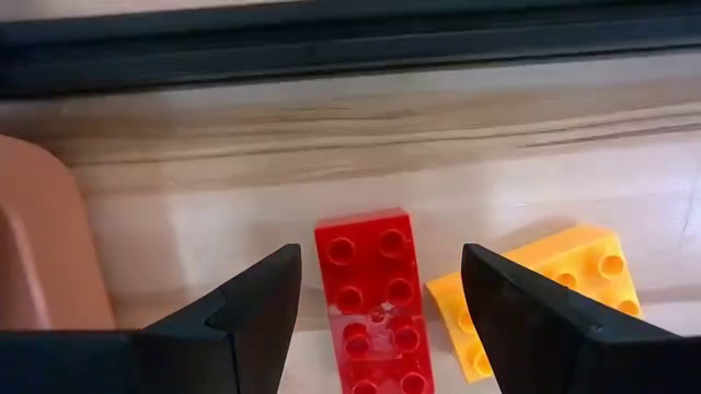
Shift needed to aim at the black frame rail at <308, 38>, excluding any forward motion?
a. left by 3cm, then up by 7cm b. right by 3cm, then down by 7cm c. right by 3cm, then up by 7cm d. left by 3cm, then down by 7cm
a. left by 3cm, then up by 7cm
I need the distance from the fingertips to the red block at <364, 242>. Measure in centimeters. A rough figure will do.
1cm
Tool tip moves 2.2cm along its heading. Still short of the black frame rail at <308, 38> afterwards?
a. Yes b. No
a. Yes
